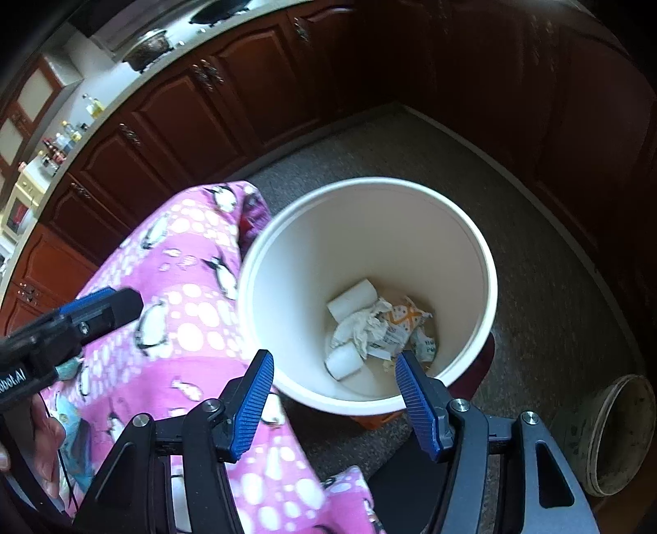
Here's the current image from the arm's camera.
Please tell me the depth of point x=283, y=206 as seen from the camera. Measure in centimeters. 99.8cm
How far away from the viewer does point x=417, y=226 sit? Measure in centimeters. 31.1cm
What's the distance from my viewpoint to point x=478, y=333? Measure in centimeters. 18.9cm
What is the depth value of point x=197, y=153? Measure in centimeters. 93.8cm
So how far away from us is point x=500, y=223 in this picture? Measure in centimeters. 68.8cm
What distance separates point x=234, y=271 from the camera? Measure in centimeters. 27.3cm
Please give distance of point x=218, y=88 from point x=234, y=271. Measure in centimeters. 101.5cm
